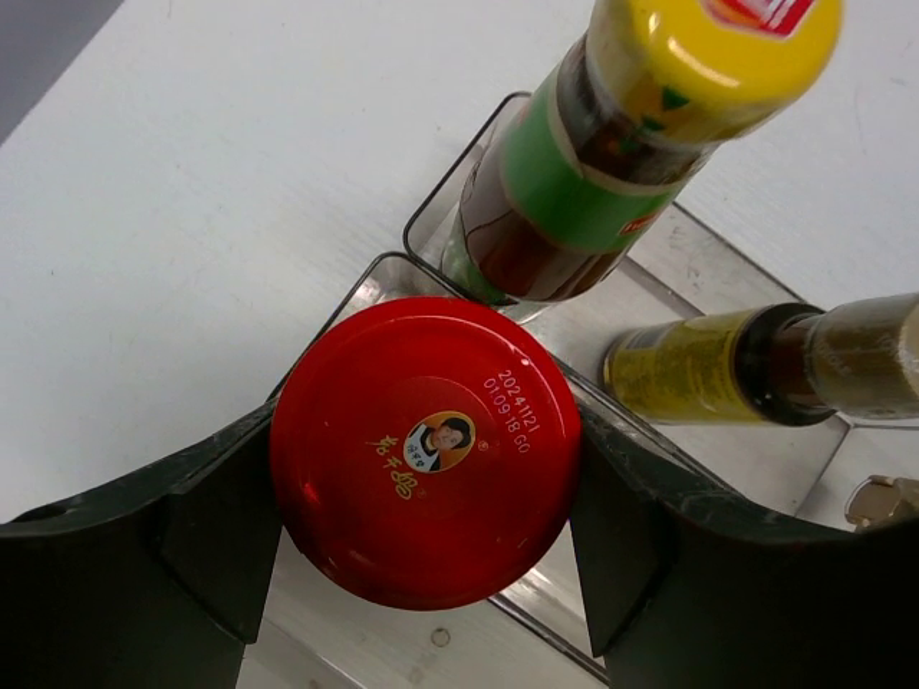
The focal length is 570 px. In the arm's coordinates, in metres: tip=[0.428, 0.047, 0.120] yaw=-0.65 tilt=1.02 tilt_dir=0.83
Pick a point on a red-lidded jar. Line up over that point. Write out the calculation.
Red-lidded jar: pixel (425, 429)
Going straight down, the gripper lands at: (428, 413)
Error right in the picture: about -0.003 m
Error up in the picture: about -0.004 m
Picture right, in the arm's axes = (cos(yaw), sin(yaw)) = (cos(-0.65), sin(-0.65)) = (0.796, -0.605)
Picture up, in the arm's axes = (-sin(yaw), cos(yaw)) = (0.605, 0.796)
Move = error right * picture right + error up * picture up = -0.003 * (0.796, -0.605) + (-0.004) * (0.605, 0.796) = (-0.005, -0.001) m
Goal = tip + move = (0.428, 0.047) + (-0.005, -0.001) = (0.423, 0.046) m
Distance to move = sqrt((-0.005)^2 + (-0.001)^2) = 0.005 m
Lined up already (within 0.02 m)? 0.005 < 0.02, so yes
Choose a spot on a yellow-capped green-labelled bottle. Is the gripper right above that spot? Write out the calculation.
Yellow-capped green-labelled bottle: pixel (665, 79)
Going straight down, the gripper lands at: (428, 413)
Error right in the picture: about 0.025 m
Error up in the picture: about 0.044 m
Picture right, in the arm's axes = (cos(yaw), sin(yaw)) = (cos(-0.65), sin(-0.65)) = (0.796, -0.605)
Picture up, in the arm's axes = (-sin(yaw), cos(yaw)) = (0.605, 0.796)
Move = error right * picture right + error up * picture up = 0.025 * (0.796, -0.605) + 0.044 * (0.605, 0.796) = (0.047, 0.020) m
Goal = tip + move = (0.428, 0.047) + (0.047, 0.020) = (0.475, 0.067) m
Distance to move = sqrt(0.047^2 + 0.020^2) = 0.051 m
Lined up (within 0.02 m)? 0.051 >= 0.02, so no
